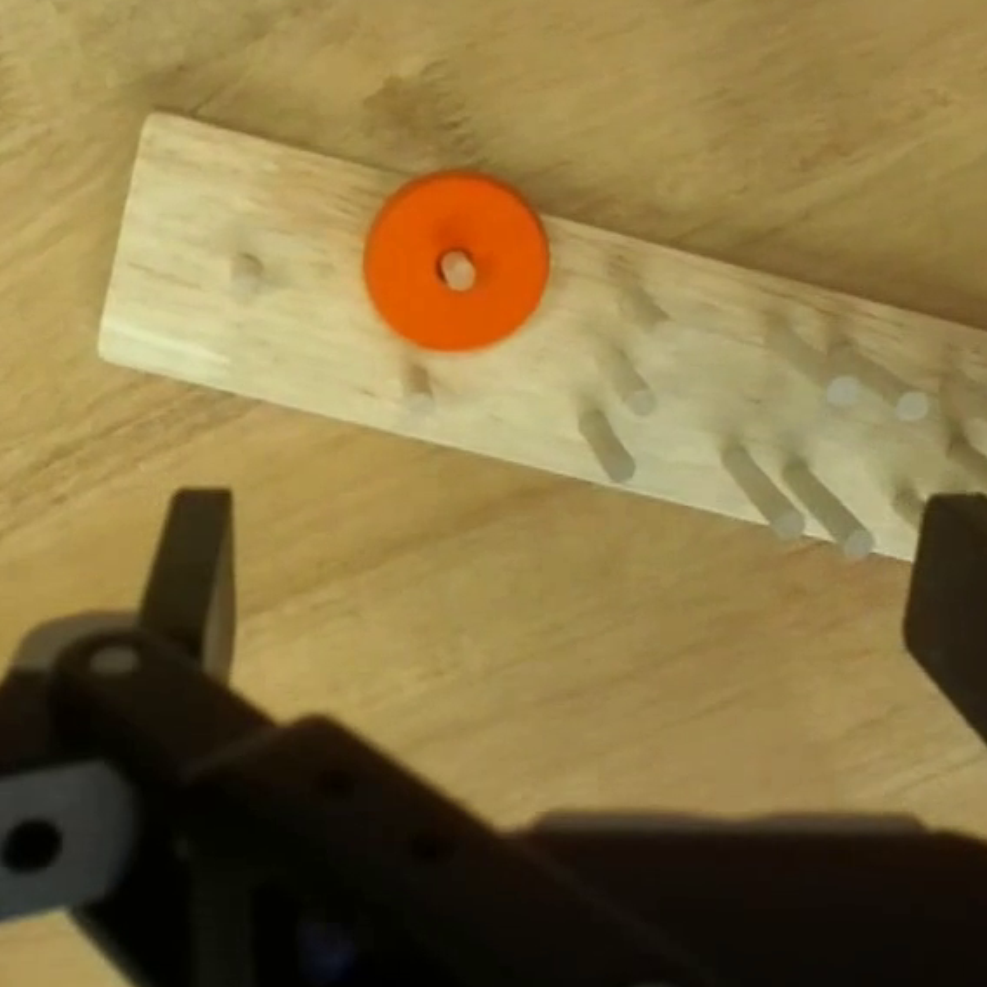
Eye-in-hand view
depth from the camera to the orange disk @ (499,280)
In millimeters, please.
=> 264 millimeters
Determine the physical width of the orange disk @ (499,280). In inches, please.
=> 1.5 inches
